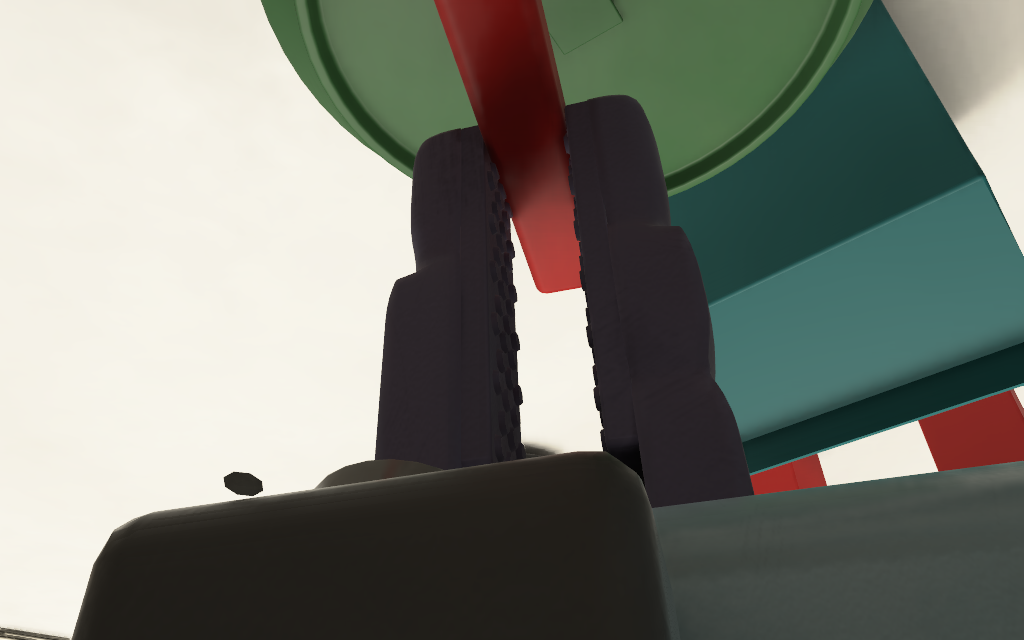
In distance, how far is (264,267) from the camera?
0.43 meters

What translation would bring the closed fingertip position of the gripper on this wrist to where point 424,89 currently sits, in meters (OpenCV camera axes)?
(-0.018, -0.026, 0.049)

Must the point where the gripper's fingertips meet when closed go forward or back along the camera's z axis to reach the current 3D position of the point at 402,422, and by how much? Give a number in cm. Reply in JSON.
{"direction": "back", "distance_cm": 3.4}

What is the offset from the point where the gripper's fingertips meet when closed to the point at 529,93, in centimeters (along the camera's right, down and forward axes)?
(0.4, -0.5, -1.7)

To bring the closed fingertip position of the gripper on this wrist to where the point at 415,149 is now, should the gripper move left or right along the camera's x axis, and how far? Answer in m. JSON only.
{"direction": "left", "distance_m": 0.022}

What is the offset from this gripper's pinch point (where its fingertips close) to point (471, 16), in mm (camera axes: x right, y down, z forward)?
(-3, -12, -26)

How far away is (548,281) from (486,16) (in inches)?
2.04

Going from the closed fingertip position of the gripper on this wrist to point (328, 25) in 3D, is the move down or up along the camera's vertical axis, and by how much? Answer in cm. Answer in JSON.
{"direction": "up", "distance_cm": 3.5}

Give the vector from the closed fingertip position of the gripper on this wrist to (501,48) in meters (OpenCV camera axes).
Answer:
(0.000, -0.009, -0.023)

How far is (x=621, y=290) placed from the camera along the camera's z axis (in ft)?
0.28

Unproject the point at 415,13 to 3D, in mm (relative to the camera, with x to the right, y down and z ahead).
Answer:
(-19, -62, 150)

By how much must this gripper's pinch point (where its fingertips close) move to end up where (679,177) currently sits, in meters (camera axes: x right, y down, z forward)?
(0.044, -0.011, 0.072)

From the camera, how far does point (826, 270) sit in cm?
27.3

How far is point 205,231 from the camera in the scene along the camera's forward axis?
0.41 m

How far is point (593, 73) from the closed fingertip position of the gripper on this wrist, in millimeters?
58

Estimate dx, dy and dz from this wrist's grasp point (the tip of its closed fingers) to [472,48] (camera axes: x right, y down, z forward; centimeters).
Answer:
(-0.3, -0.9, -2.3)

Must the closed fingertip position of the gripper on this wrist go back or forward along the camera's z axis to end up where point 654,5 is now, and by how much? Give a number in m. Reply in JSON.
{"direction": "forward", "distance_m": 0.034}

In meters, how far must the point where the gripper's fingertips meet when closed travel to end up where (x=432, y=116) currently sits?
0.06
